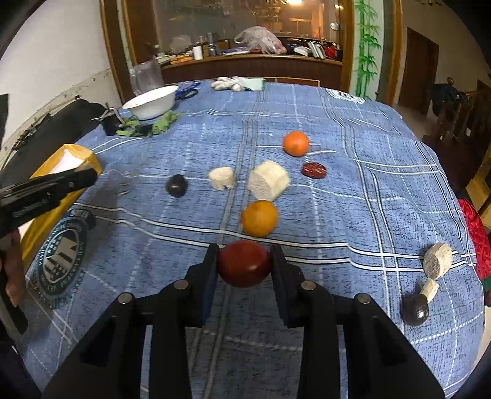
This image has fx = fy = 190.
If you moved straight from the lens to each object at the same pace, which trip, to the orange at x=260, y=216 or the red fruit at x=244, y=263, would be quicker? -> the red fruit
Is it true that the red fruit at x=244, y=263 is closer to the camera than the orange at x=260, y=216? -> yes
